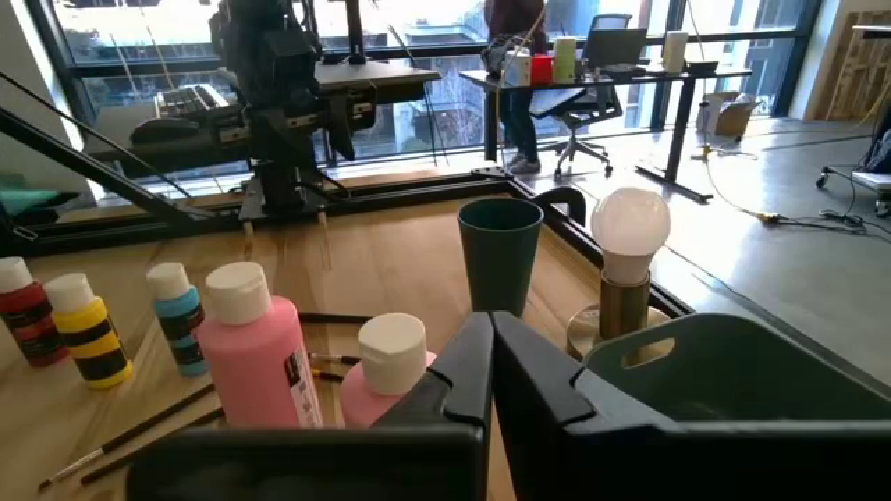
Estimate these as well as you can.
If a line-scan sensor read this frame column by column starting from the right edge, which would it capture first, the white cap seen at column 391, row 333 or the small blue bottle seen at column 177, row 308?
The white cap.

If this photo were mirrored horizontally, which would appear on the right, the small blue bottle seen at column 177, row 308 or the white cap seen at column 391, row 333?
The small blue bottle.

